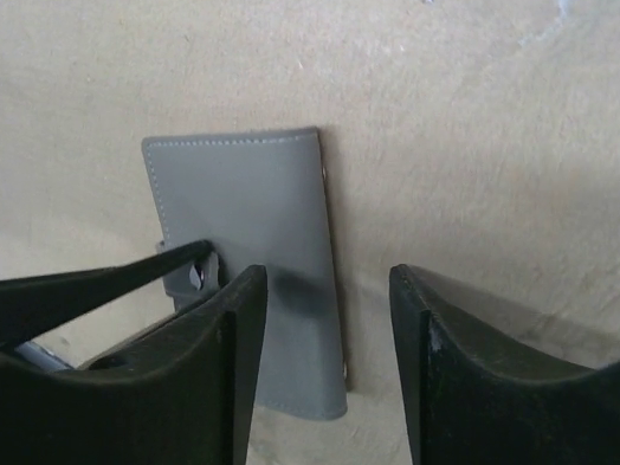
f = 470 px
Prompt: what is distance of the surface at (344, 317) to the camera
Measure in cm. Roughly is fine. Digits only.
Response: 17

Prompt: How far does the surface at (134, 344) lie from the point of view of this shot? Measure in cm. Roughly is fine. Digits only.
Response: 9

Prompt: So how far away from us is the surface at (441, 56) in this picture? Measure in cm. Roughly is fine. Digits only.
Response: 12

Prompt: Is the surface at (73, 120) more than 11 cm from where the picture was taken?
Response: yes

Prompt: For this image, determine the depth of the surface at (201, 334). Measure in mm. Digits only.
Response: 90

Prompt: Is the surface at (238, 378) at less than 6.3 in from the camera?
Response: yes

